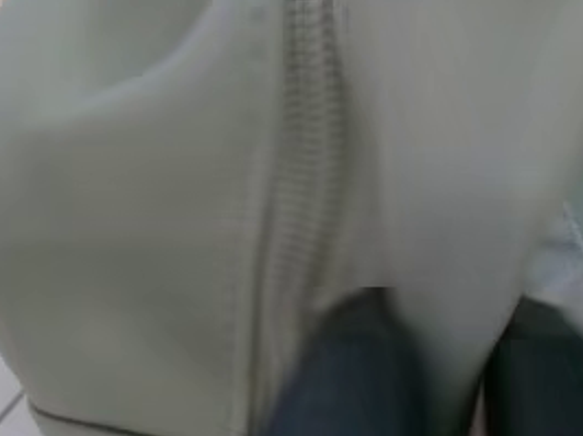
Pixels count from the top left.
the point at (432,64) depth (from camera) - 3.5in
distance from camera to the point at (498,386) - 2.9in
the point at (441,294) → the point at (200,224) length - 1.4in
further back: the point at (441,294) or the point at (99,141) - The point at (99,141)
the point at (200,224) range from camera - 4.3in
